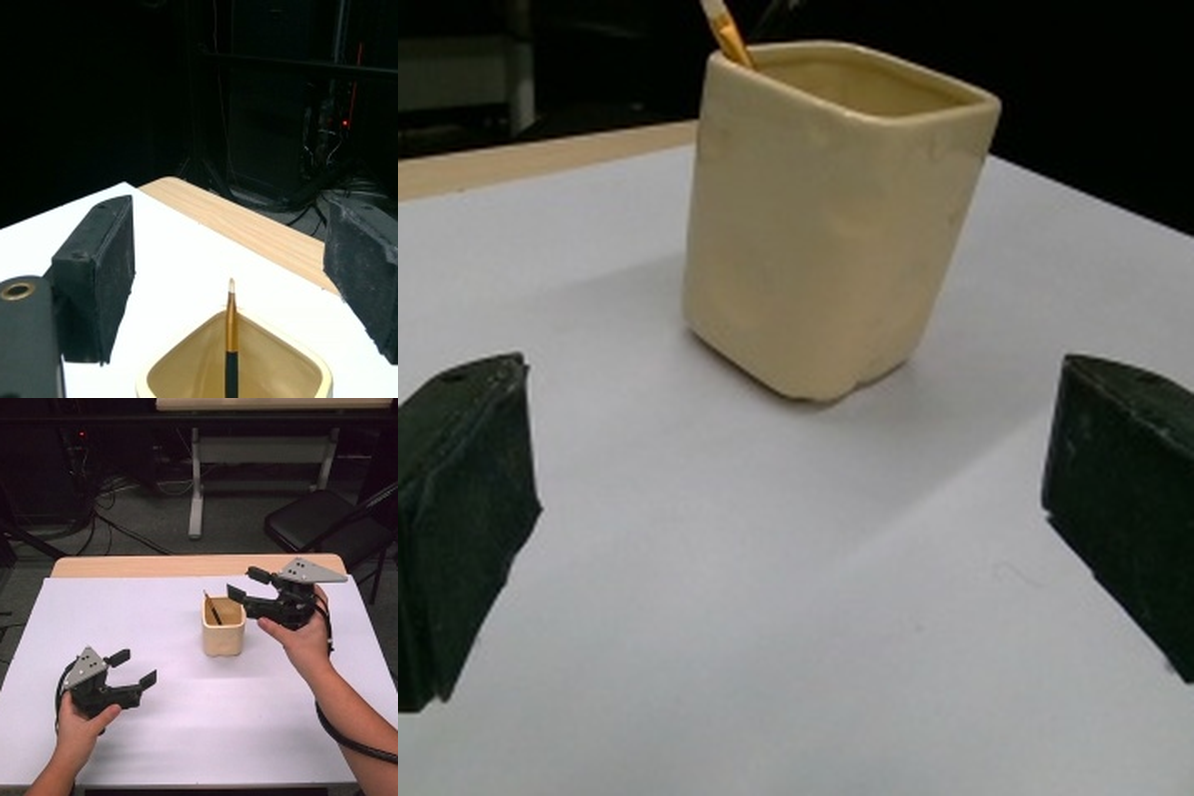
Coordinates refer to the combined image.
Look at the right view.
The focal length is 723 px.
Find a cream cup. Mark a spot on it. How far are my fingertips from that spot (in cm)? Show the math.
Where the fingertips would meet: pixel (810, 411), depth ≈ 11.2 cm
Cream cup: pixel (837, 214), depth ≈ 22.6 cm
Forward = object depth - fingertip depth = 22.6 - 11.2 = 11.4 cm
Right of the fingertips ≈ 1.9 cm
Down from the fingertips ≈ -6.0 cm
Distance = sqrt(forward^2 + right^2 + down^2) = sqrt(11.4^2 + 1.9^2 + (-6.0)^2) = 13.0 cm
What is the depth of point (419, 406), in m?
0.09
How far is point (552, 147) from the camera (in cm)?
50.1
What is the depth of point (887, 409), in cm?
28.8
